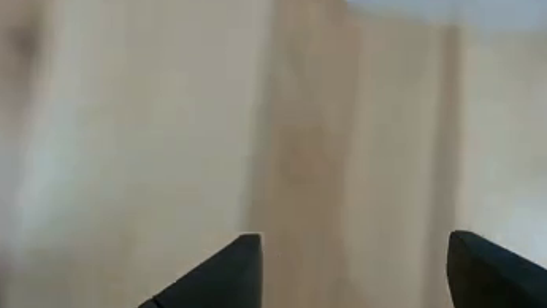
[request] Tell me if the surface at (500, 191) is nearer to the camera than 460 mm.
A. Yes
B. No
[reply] A
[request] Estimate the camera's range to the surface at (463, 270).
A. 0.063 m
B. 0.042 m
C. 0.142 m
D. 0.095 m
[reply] D
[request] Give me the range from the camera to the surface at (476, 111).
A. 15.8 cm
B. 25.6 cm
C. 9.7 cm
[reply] B
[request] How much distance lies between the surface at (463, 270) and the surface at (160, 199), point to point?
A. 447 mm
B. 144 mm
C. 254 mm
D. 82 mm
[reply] B
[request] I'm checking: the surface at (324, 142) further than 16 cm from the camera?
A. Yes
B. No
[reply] A
